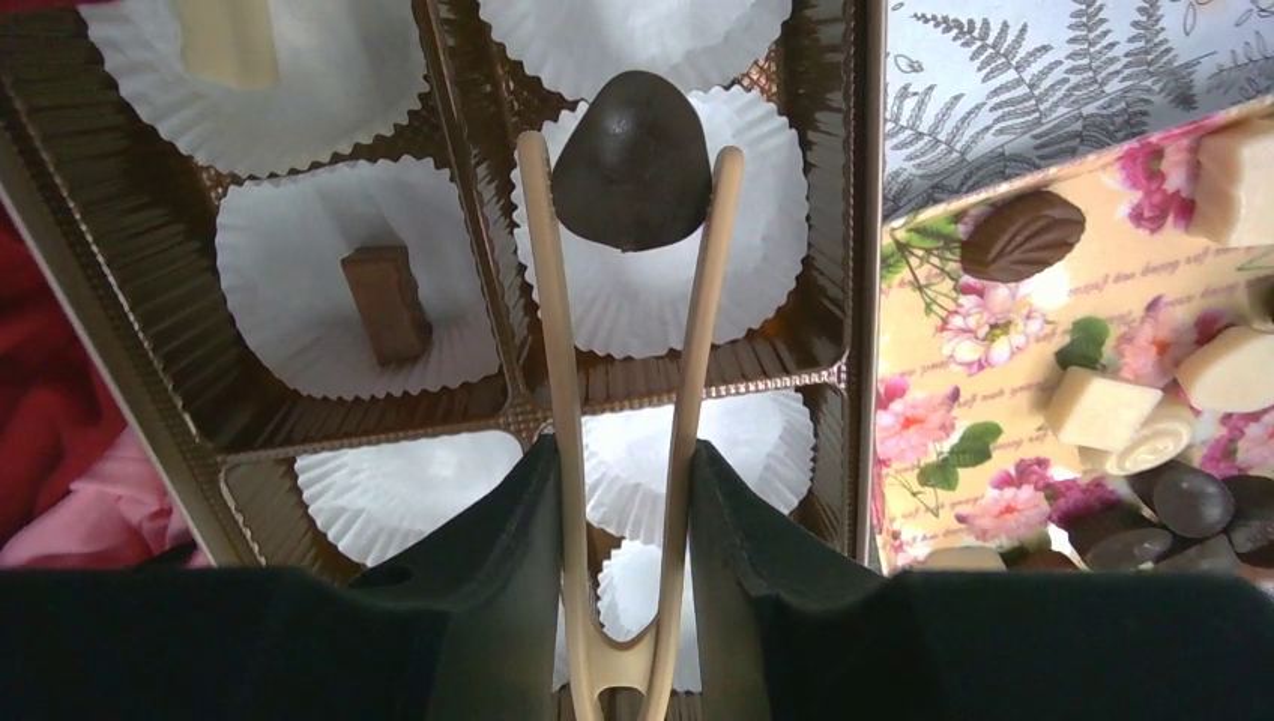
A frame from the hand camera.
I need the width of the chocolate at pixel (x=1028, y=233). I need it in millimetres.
24 millimetres.
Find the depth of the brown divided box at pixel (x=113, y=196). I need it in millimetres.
166 millimetres.
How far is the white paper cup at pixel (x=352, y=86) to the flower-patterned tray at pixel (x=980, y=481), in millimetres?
265 millimetres.
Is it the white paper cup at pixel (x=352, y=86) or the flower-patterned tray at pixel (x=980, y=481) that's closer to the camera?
The white paper cup.
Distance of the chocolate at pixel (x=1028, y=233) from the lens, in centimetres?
20.1 centimetres.
